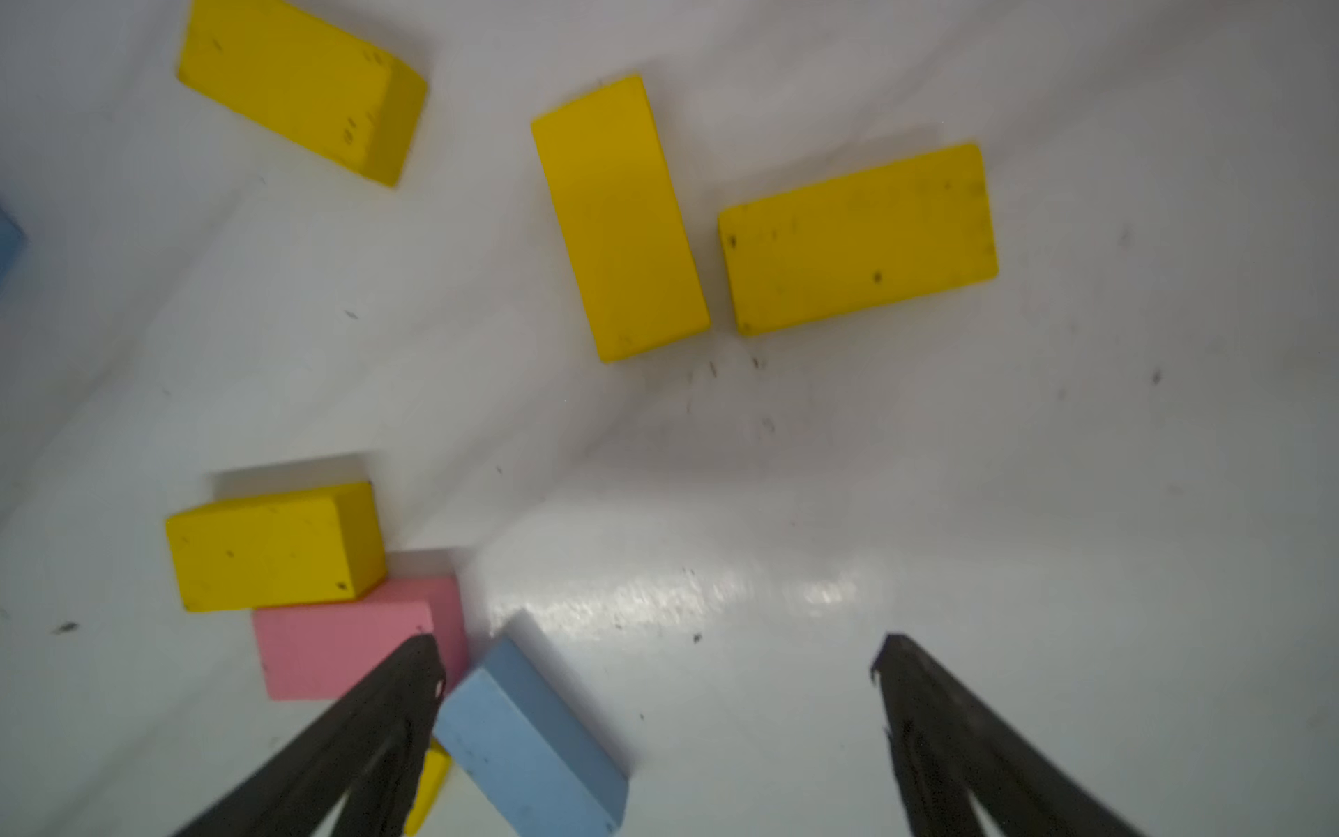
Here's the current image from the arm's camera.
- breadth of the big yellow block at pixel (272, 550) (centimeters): 3.2
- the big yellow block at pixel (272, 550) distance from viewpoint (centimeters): 14.2
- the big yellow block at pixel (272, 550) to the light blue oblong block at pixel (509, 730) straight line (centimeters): 8.8
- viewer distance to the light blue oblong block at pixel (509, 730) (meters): 0.140
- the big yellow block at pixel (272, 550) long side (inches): 2.5
